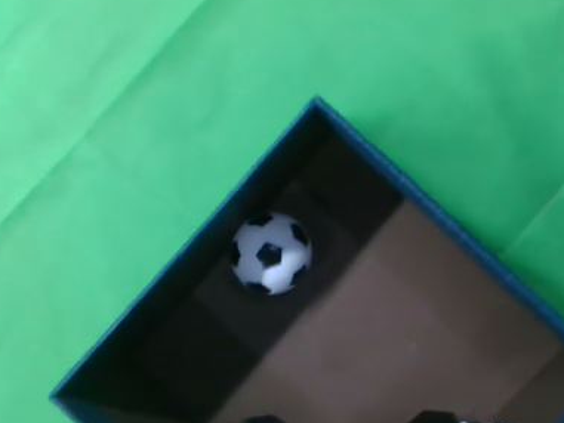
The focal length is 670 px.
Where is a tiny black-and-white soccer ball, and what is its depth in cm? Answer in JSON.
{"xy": [273, 241], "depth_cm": 26.8}
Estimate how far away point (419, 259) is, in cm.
30.4
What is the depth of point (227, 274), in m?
0.305
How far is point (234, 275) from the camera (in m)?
0.305
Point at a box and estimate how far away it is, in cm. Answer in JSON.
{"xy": [410, 332], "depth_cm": 30.6}
